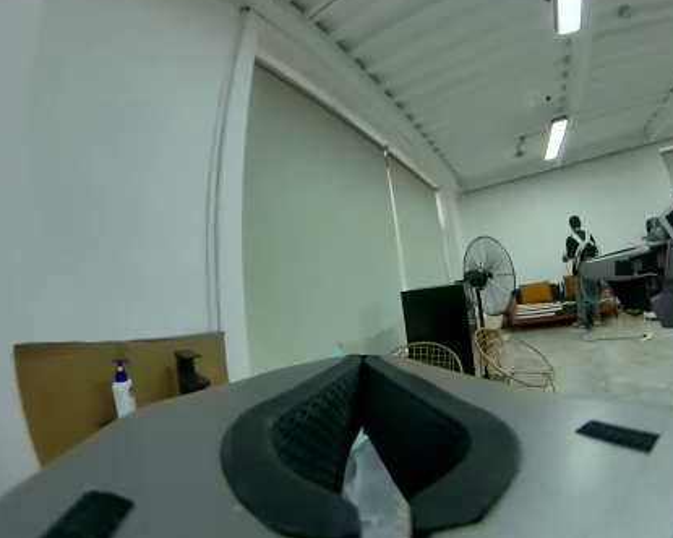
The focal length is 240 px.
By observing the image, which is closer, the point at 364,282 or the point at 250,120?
the point at 250,120

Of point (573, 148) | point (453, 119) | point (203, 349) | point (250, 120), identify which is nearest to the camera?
point (203, 349)

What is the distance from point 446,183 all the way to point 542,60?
98.68 inches

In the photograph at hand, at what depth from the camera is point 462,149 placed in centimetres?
307.7

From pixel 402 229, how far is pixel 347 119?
1.27 m

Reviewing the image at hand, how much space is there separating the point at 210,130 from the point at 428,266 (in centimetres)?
282.7

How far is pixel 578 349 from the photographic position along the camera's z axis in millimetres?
2054

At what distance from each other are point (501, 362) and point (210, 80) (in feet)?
11.42

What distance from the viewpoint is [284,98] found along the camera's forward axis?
55.06 inches

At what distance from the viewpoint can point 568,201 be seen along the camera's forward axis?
307.9 centimetres

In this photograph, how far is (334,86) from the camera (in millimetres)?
1602

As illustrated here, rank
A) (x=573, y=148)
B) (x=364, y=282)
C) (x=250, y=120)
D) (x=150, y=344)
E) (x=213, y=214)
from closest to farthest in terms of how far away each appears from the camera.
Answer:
(x=150, y=344) → (x=213, y=214) → (x=250, y=120) → (x=364, y=282) → (x=573, y=148)

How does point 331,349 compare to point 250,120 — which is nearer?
point 250,120

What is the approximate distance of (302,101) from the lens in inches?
60.33

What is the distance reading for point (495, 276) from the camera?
2041 mm

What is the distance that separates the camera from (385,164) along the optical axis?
8.015 feet

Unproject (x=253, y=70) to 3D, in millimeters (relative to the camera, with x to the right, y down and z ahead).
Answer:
(-549, -1218, 1209)

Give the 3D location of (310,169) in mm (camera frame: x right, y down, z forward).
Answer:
(-181, -661, 1543)

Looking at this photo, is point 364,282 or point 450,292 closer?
point 450,292

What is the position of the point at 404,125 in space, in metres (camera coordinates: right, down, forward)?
(0.732, -1.567, 2.324)

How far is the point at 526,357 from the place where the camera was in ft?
7.67

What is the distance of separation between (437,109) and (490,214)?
8.625ft

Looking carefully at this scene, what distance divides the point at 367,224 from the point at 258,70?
1.40 metres
